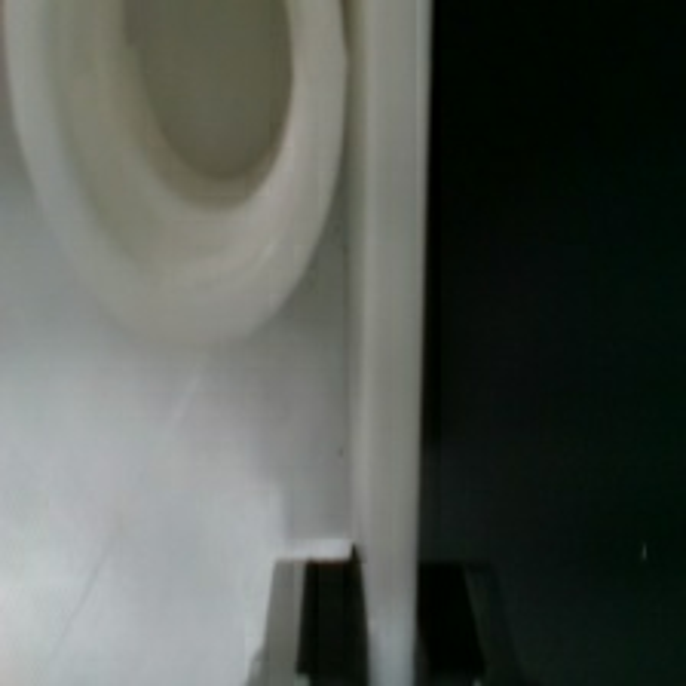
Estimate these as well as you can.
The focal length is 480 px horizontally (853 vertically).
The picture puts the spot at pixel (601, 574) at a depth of 121 mm.
